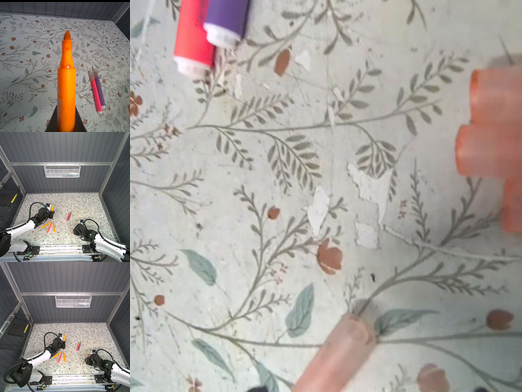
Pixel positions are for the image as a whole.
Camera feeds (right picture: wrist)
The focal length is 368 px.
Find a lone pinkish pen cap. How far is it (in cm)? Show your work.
Location: (334, 370)
Edges: (316, 354), (350, 379)
Span in pixels = sqrt((350 - 316)**2 + (379 - 354)**2) = 42 px
Physical span ~ 1.5 cm
Distance from the camera = focal length * physical span / span in pixels = 368 * 1.5 / 42 = 13.1 cm
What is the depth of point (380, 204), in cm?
13.7
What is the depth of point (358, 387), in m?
0.141
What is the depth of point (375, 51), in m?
0.138
